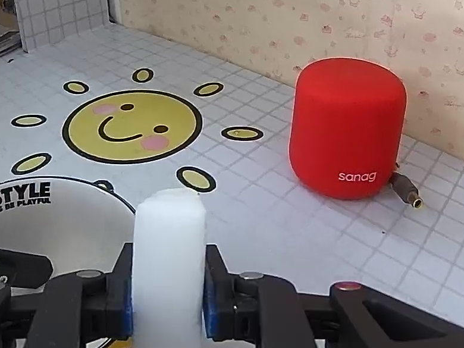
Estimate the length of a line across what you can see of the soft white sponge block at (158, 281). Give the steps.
Actual size ≈ 1.7 cm
Endpoints: (131, 281), (203, 283)
Size in pixels = sqrt((203 - 131)^2 + (283 - 281)^2) = 72 px
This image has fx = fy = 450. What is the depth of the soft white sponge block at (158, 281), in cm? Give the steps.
Depth = focal length * actual size / size in pixels = 450 * 1.7 / 72 = 10.6 cm
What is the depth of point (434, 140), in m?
0.342
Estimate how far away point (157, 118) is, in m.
0.394
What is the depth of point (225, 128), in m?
0.376
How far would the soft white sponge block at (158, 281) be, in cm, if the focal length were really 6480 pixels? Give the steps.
Depth = focal length * actual size / size in pixels = 6480 * 1.7 / 72 = 153.0 cm
